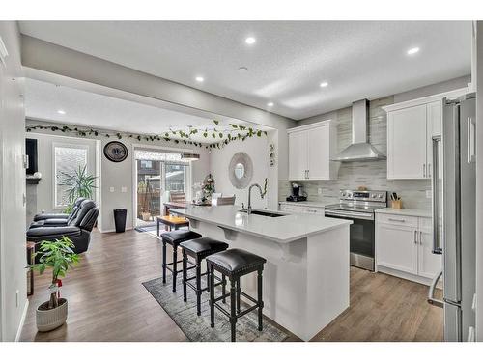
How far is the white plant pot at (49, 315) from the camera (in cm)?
195.1
